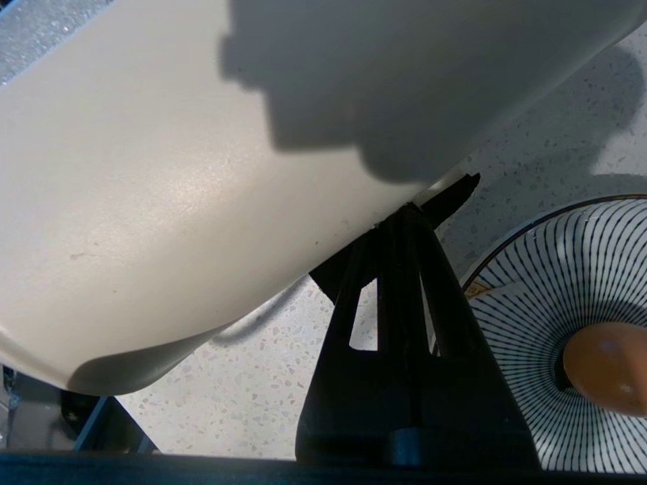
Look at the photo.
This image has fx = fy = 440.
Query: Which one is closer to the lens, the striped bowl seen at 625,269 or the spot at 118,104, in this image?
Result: spot at 118,104
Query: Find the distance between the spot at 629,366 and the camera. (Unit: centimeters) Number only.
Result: 18.6
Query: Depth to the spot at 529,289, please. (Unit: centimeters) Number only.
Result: 21.0
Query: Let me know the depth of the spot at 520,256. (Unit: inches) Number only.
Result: 8.1
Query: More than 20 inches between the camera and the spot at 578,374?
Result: No
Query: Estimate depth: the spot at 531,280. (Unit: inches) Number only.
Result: 8.2
